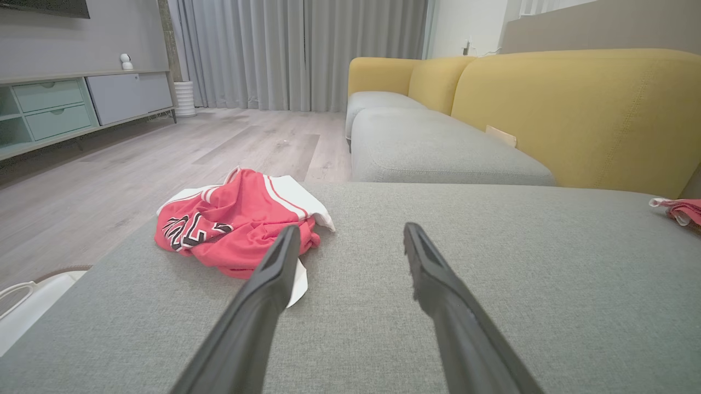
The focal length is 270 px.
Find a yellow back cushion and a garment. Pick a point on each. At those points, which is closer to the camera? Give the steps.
Yellow back cushion: pixel (597, 108), depth ≈ 68.1 cm
Garment: pixel (227, 215), depth ≈ 32.2 cm
Comparison: 32.2 < 68.1
Answer: garment
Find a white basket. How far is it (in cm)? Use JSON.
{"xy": [183, 86], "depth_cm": 284.6}
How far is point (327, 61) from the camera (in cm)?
351.6
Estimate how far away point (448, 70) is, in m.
1.713
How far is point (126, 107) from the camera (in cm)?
201.8
